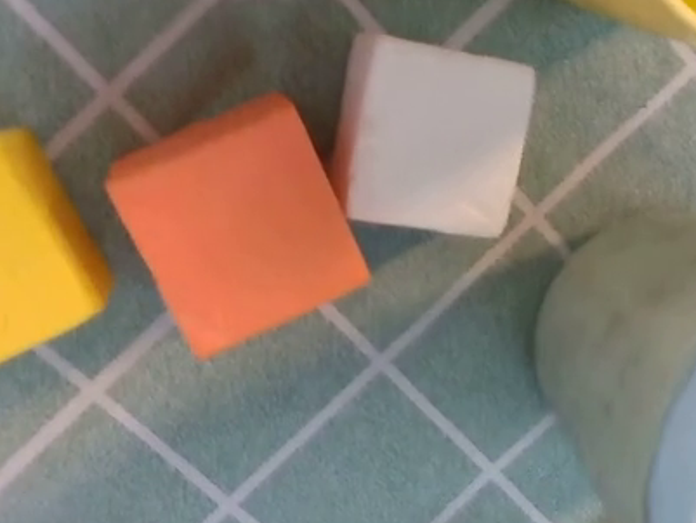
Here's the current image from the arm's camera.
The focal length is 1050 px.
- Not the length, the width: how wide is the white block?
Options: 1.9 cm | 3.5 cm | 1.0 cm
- 3.5 cm
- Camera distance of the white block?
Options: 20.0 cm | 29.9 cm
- 20.0 cm
